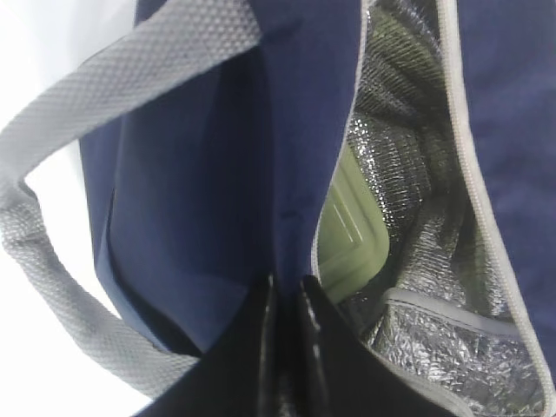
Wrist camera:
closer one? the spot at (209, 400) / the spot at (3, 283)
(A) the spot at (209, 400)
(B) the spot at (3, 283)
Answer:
A
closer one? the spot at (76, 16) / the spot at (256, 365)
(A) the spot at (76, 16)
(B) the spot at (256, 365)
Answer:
B
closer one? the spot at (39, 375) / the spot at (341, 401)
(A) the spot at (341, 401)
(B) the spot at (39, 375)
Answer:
A
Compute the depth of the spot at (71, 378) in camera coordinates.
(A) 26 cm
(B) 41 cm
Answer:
A
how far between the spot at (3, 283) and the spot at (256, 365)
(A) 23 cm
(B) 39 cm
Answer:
A
